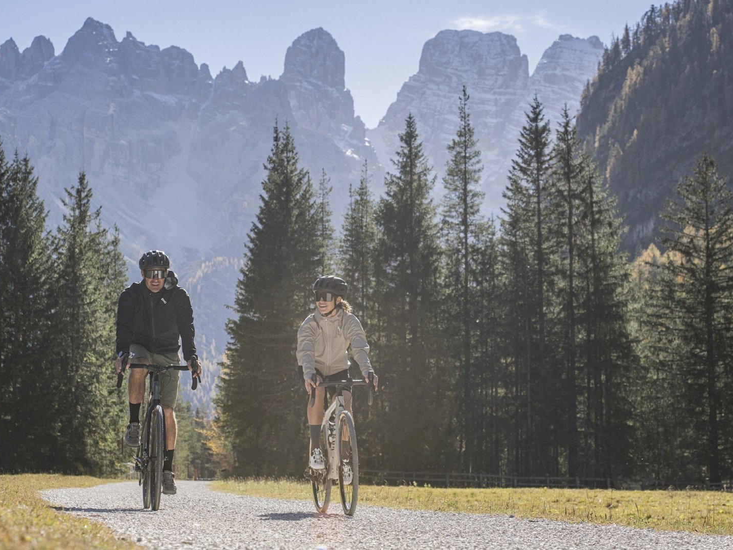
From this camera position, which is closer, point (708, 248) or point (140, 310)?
point (140, 310)

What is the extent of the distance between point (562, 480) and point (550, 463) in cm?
1384

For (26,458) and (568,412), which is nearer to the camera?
(26,458)

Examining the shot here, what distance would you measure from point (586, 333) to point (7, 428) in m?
26.1

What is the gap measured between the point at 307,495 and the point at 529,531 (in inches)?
277

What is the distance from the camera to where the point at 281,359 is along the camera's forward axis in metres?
32.6

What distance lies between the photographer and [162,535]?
5.92 m

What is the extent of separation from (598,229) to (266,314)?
16.9m

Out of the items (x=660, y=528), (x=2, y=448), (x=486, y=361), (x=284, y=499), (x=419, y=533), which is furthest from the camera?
(x=486, y=361)

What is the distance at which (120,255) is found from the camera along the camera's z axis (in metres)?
48.5

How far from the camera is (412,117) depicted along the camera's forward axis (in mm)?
41586

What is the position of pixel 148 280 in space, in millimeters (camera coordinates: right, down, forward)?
(-2508, 67, 8650)

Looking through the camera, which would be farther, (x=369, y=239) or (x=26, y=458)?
(x=369, y=239)

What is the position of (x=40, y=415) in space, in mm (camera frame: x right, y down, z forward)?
(-13141, 5681, 30261)

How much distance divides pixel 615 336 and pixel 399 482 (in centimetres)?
1308

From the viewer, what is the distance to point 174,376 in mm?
8676

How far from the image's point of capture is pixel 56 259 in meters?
35.7

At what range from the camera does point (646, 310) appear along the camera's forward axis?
4057 cm

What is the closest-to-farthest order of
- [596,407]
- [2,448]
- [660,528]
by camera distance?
[660,528], [2,448], [596,407]

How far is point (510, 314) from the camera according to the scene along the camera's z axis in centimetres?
4157

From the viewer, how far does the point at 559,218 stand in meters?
36.3

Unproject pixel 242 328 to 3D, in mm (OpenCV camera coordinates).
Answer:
(-5727, 2447, 34576)

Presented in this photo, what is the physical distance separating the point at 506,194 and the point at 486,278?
8482mm
